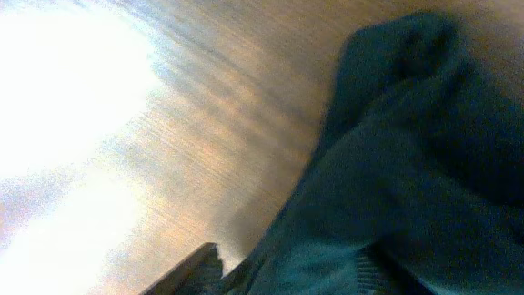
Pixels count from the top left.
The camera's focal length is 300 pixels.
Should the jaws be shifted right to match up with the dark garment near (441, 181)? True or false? true
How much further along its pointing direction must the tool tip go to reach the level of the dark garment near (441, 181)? 0.018 m in the pointing direction.
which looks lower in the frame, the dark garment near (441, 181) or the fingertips The fingertips are lower in the frame.
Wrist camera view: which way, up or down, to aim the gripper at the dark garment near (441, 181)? In the picture, up.
